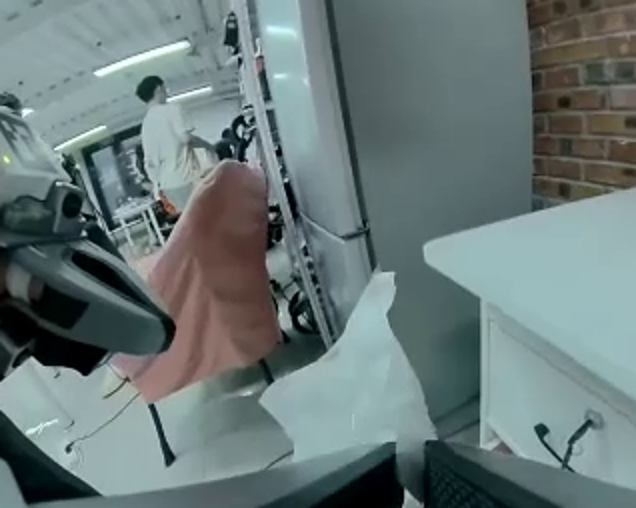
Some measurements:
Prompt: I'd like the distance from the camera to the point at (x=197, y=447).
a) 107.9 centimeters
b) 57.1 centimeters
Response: a) 107.9 centimeters

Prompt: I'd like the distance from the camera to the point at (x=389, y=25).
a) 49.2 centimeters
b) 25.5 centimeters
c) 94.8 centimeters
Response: a) 49.2 centimeters

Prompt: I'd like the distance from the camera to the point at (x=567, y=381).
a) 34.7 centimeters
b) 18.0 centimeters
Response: b) 18.0 centimeters

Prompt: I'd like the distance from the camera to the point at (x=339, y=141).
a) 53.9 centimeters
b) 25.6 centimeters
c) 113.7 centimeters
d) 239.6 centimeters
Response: a) 53.9 centimeters

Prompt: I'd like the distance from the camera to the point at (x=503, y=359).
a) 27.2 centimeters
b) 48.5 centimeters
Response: a) 27.2 centimeters

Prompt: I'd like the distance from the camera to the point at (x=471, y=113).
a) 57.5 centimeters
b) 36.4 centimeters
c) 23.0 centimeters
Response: a) 57.5 centimeters

